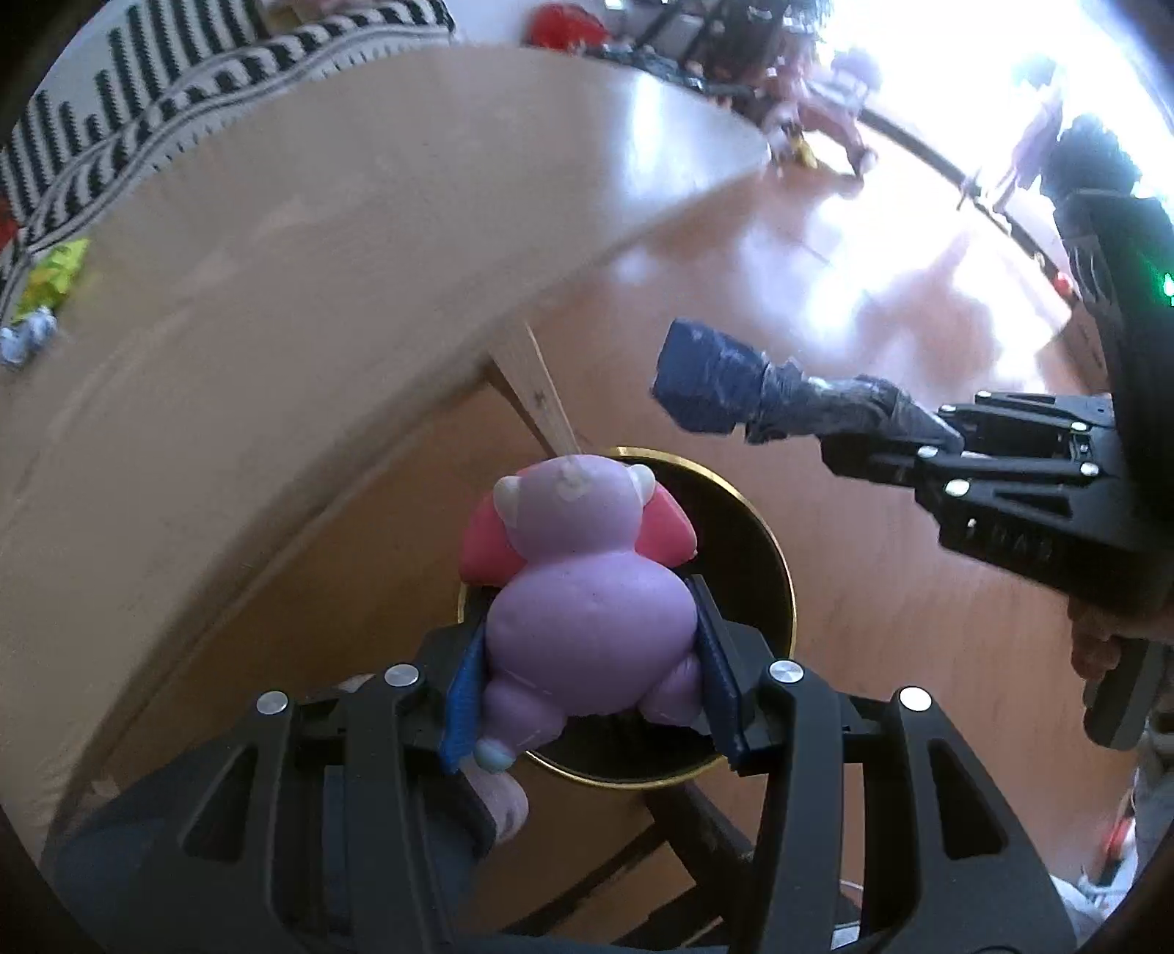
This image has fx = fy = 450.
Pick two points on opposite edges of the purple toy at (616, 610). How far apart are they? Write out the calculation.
True span: about 4.6 cm
Edge pixels: (488, 615), (695, 608)
Apparent span = sqrt((695 - 488)^2 + (615 - 608)^2) = 207 px
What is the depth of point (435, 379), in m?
0.13
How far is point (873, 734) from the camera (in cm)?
6.1
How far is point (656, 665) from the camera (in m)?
0.09
